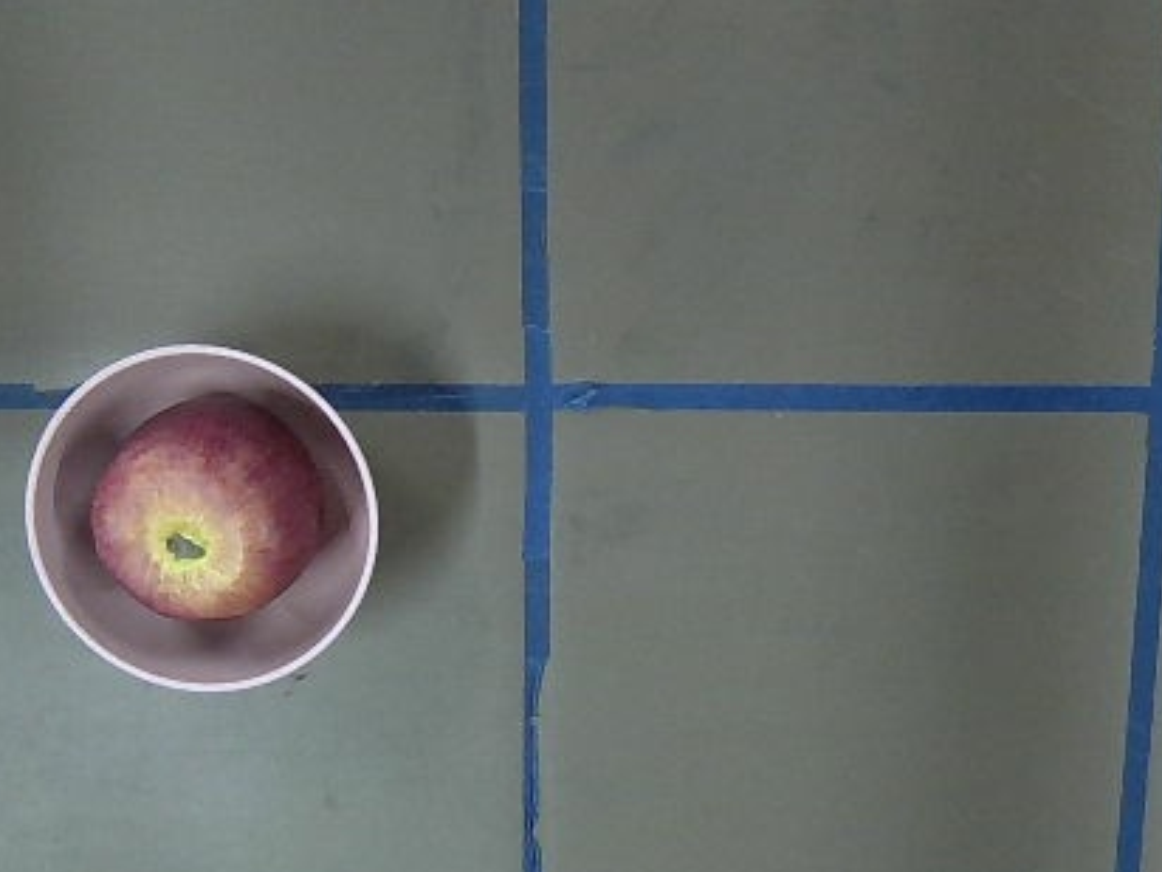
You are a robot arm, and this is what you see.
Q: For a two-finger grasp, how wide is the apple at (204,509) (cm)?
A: 7.7 centimetres
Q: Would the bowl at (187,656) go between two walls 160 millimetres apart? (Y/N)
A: Y
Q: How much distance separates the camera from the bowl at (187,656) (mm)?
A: 475 millimetres
